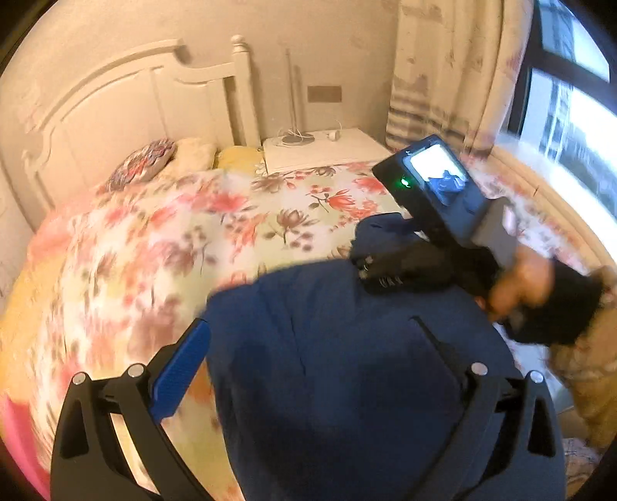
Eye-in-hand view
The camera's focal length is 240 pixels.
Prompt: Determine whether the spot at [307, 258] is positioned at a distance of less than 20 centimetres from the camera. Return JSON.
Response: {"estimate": false}

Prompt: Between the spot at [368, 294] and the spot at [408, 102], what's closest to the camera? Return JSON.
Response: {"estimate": "spot at [368, 294]"}

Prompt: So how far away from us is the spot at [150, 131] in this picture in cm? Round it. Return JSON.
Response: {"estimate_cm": 88}

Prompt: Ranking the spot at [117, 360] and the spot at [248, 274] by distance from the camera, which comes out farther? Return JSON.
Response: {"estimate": "spot at [248, 274]"}

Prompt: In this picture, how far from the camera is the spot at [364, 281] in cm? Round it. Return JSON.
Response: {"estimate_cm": 22}

